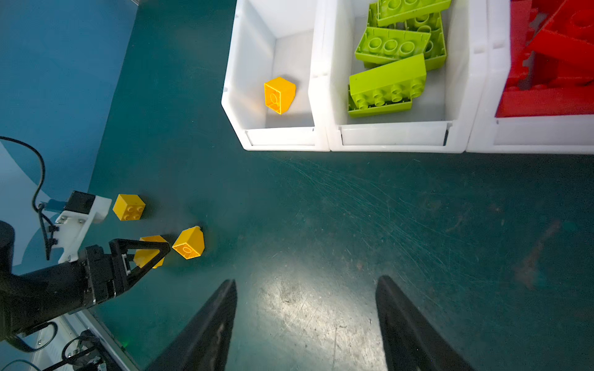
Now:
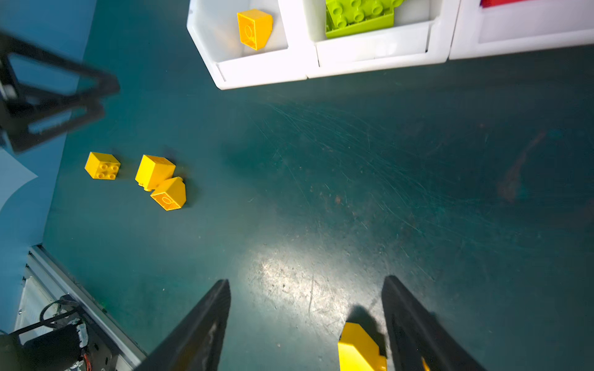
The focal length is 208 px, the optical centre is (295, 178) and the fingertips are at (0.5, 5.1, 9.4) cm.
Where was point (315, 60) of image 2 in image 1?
[339, 139]
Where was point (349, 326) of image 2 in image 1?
out of view
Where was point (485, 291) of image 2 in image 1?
out of view
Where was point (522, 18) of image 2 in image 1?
[535, 129]
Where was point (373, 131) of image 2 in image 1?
[393, 202]
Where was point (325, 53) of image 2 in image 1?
[348, 135]
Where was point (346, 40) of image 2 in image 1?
[369, 127]
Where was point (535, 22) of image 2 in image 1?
[547, 134]
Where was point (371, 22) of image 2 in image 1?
[391, 106]
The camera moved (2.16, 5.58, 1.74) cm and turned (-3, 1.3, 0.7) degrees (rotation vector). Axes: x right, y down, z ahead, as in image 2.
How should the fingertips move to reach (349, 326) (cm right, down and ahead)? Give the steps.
Match in image 1: out of view, so can't triangulate
Depth ≈ 19.3 cm
Right of the camera ≈ 5.0 cm
Down from the camera ≈ 12.9 cm
Offset = (right, down, depth) − fingertips = (5.0, 12.9, 19.3) − (0.5, 5.1, 9.4) = (4.5, 7.8, 9.9) cm
Between the fingers? no
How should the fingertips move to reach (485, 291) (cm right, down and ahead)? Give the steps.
Match in image 1: out of view, so can't triangulate
Depth ≈ 16.4 cm
Right of the camera ≈ 15.0 cm
Down from the camera ≈ 8.3 cm
Offset = (right, down, depth) − fingertips = (15.0, 8.3, 16.4) − (0.5, 5.1, 9.4) = (14.5, 3.2, 7.0) cm
Between the fingers? no
